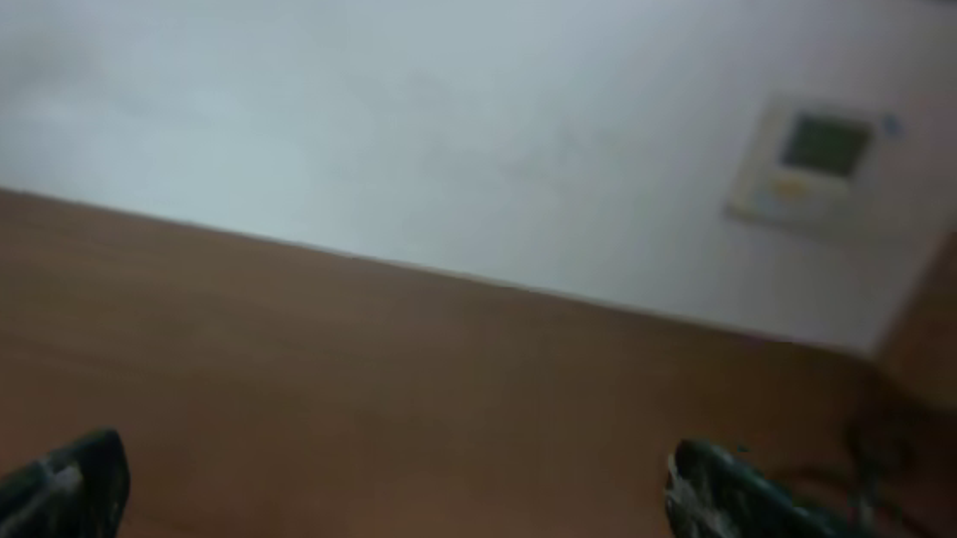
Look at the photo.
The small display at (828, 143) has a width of 6cm.
